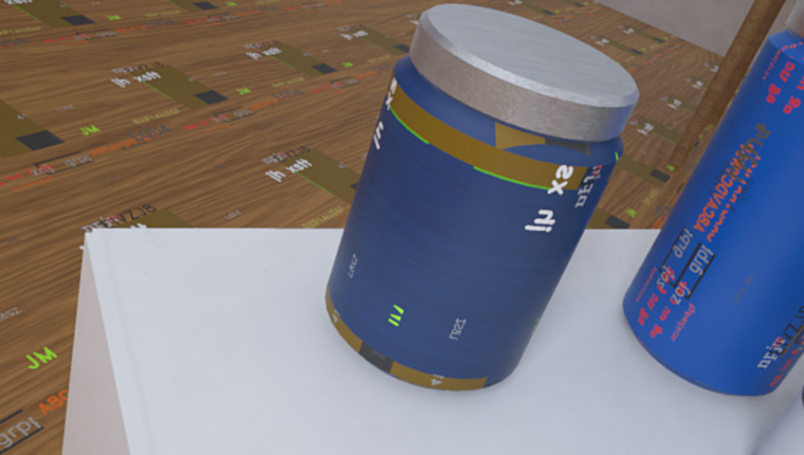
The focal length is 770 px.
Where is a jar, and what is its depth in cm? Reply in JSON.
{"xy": [474, 194], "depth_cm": 22.6}
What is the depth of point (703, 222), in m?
0.302
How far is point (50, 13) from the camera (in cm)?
121.1
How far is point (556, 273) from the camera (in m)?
0.255
